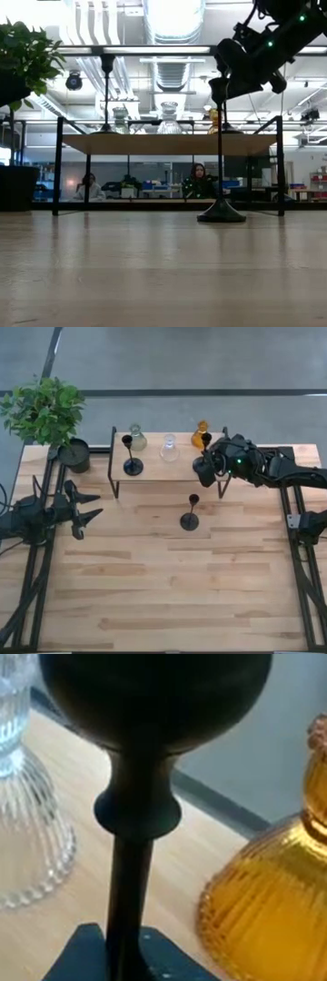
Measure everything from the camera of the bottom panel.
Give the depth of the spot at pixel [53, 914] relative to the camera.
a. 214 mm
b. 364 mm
a.
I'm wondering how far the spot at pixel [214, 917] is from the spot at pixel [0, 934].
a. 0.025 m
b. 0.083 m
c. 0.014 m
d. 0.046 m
b.
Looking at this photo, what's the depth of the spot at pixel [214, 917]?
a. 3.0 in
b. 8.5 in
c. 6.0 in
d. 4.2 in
b.
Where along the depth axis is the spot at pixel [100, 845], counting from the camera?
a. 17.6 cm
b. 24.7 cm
b.
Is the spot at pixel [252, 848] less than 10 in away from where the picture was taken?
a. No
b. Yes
b.
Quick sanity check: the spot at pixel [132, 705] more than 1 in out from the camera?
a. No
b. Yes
b.
